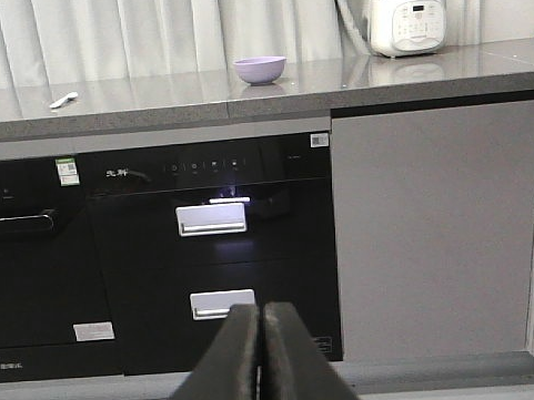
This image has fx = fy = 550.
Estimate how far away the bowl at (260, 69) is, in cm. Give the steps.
Actual span ≈ 11.3 cm
Edge pixels: (236, 72), (283, 68)
Span in pixels = sqrt((283 - 236)^2 + (72 - 68)^2) = 47 px
Depth = focal length * actual span / span in pixels = 550 * 11.3 / 47 = 132.2 cm
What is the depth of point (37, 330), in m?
1.441
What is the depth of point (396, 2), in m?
1.519
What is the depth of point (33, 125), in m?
1.234
